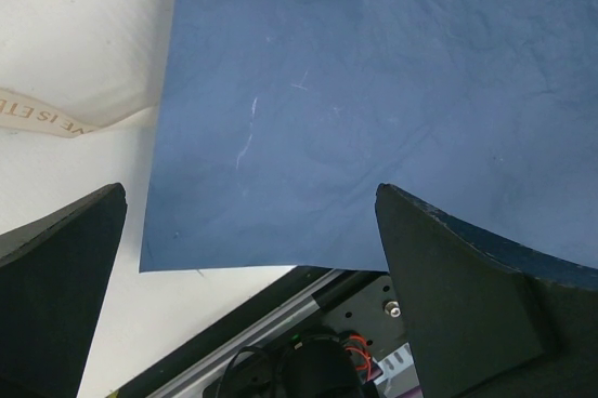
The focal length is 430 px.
The depth of the blue paper at (394, 30) is 12in.
Compared with the fingertips, the blue paper at (394, 30) sits off to the side by 4in to the right.
